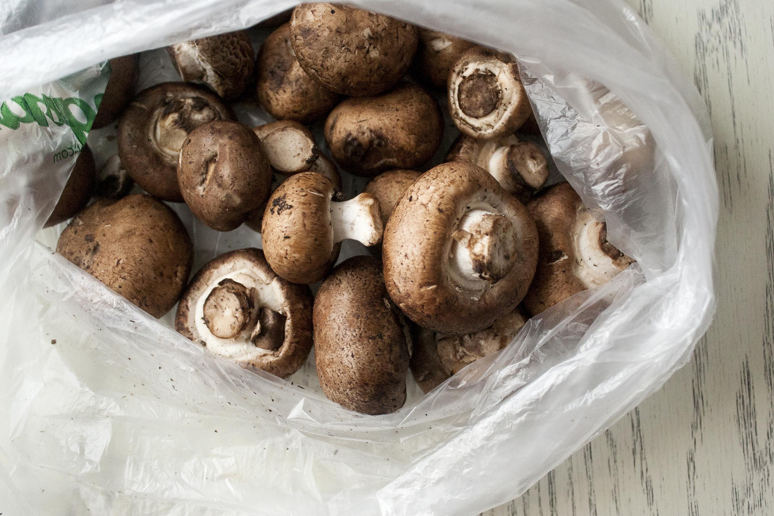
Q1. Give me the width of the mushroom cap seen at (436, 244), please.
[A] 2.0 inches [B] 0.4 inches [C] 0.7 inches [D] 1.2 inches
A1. [A] 2.0 inches

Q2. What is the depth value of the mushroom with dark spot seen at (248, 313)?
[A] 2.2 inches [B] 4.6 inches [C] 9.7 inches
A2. [C] 9.7 inches

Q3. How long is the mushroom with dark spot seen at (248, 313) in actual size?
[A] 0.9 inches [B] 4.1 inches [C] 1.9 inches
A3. [C] 1.9 inches

